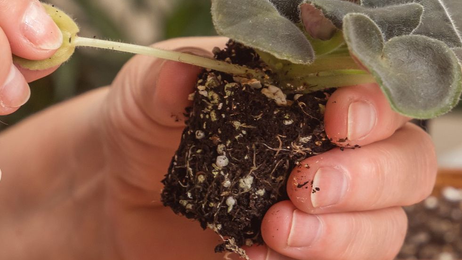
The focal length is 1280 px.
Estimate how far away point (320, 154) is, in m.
0.385
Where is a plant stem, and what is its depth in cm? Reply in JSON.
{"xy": [169, 56], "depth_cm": 37.6}
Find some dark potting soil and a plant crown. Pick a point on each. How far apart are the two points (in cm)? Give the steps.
Dark potting soil: at (240, 150), depth ≈ 37.4 cm
Plant crown: at (362, 15), depth ≈ 33.4 cm
Gap in the image plane ≈ 4.7 cm
Depth gap = 37.4 − 33.4 = 4.0 cm
Total distance = √(gap in the image plane² + depth gap²) = √(4.7² + 4.0²) = 6.2 cm
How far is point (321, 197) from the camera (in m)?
0.380
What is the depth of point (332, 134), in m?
0.379
